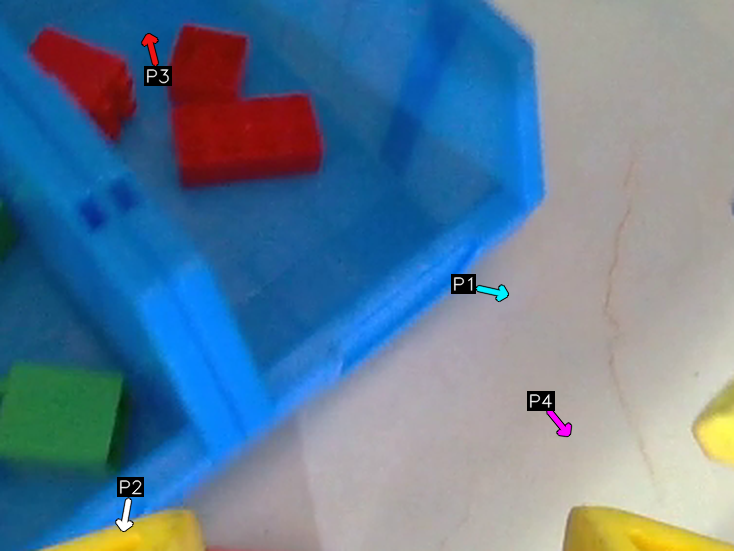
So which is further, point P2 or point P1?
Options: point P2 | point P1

point P1

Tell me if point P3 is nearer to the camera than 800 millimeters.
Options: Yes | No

Yes

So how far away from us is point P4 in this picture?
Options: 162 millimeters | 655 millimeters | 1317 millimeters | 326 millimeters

326 millimeters

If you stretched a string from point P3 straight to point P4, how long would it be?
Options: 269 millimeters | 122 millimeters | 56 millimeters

269 millimeters

